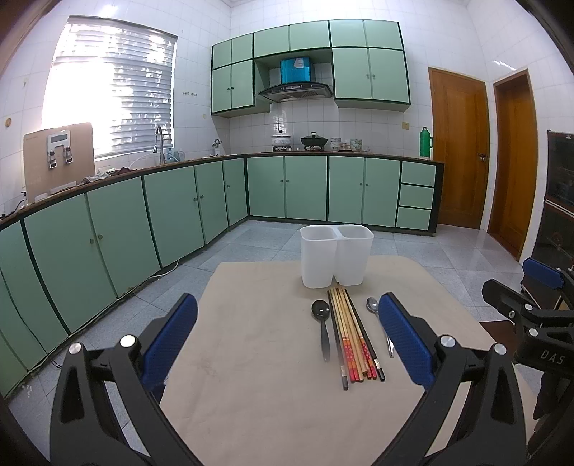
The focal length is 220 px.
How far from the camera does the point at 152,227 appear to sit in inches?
50.65

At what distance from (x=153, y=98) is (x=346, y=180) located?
210.1 cm

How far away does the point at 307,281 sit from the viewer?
460 mm

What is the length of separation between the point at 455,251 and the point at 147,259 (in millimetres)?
2552

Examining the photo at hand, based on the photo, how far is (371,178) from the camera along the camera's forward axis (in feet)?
6.506

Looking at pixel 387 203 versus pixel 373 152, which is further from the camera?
pixel 373 152

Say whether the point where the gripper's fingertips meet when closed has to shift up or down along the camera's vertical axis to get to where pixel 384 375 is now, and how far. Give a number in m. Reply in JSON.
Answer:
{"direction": "down", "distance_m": 0.165}

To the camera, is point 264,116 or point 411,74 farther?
point 264,116

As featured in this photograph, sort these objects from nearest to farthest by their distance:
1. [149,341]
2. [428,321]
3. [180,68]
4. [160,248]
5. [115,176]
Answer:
1. [149,341]
2. [428,321]
3. [115,176]
4. [160,248]
5. [180,68]

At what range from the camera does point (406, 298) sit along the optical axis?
1.328 feet

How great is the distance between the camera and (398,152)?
7.376ft

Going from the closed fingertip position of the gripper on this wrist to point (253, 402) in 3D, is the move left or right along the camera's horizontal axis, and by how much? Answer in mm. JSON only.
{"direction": "left", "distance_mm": 45}

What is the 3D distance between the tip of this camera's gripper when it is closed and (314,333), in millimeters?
251

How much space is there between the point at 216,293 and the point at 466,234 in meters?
2.721

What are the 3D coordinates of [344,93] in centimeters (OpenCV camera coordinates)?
(56.4, -142.4, 182.2)

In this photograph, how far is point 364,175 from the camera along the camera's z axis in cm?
199.6

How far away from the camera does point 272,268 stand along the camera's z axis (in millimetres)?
549

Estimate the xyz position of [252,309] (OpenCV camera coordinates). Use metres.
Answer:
(-0.069, 0.143, 0.403)

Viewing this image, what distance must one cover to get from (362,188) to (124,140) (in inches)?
88.87

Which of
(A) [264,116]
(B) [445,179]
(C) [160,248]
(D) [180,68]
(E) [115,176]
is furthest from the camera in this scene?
(A) [264,116]

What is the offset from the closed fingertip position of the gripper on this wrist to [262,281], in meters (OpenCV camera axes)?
(-0.058, 0.072, 0.363)

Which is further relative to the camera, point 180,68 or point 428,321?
point 180,68

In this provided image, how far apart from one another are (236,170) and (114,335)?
1.896 metres

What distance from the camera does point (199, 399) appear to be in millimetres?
217

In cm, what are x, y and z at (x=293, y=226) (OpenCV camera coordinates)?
(5.4, -9.8, 233.2)

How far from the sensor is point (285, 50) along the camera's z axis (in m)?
1.791

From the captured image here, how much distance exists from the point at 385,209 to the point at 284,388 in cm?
209.7
